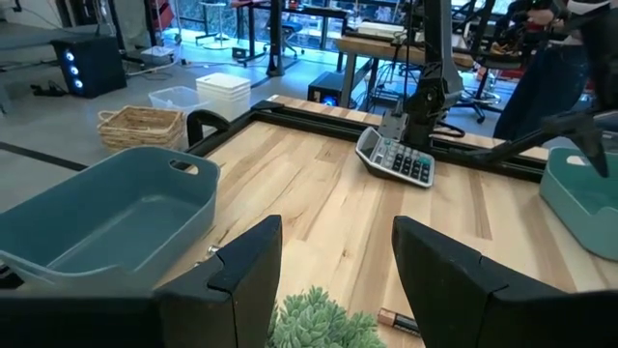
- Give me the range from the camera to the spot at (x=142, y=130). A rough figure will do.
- 219 centimetres from the camera.
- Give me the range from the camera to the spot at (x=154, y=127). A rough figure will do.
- 221 centimetres from the camera.
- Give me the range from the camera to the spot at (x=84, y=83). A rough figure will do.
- 297 centimetres from the camera.
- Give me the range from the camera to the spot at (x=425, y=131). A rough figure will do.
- 62 centimetres from the camera.
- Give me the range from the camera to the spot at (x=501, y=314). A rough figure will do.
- 5 centimetres from the camera.
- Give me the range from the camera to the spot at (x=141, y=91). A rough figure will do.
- 331 centimetres from the camera.
